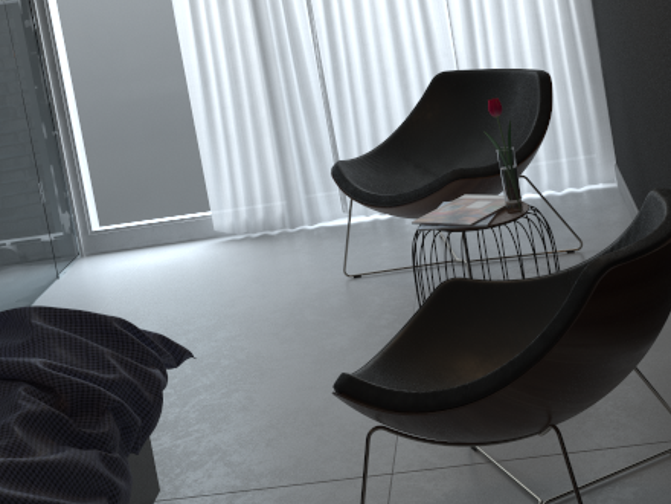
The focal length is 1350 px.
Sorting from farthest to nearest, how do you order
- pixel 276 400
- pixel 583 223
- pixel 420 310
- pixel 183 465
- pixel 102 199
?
pixel 102 199 > pixel 583 223 > pixel 276 400 > pixel 183 465 > pixel 420 310

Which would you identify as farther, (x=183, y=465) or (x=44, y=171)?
(x=44, y=171)

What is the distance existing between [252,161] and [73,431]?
11.2ft

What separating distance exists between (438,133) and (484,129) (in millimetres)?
196

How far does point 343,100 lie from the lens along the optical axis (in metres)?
6.02

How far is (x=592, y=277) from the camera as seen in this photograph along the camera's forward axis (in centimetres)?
269

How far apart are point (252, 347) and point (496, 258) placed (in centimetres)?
106

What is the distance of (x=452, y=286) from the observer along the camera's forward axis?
11.6 ft

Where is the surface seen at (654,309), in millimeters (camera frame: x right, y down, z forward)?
(662, 115, 2836)

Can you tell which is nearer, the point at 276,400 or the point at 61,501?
the point at 61,501

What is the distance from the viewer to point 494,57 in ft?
19.5

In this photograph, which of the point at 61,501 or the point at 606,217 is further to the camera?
the point at 606,217

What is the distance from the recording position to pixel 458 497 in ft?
11.2

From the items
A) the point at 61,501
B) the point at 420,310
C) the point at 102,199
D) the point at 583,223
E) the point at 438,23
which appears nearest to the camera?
the point at 61,501

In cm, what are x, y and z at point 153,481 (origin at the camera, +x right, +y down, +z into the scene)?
(-47, 58, 361)

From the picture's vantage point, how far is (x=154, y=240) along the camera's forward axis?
6.38m

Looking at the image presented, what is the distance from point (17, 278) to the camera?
18.4 ft

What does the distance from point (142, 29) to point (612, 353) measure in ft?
12.7

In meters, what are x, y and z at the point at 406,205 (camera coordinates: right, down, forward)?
(0.25, -0.17, 4.85)

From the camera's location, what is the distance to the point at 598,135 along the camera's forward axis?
235 inches

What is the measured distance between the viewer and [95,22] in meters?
6.17

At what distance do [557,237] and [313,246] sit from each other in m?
1.10

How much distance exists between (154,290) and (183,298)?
0.75 feet
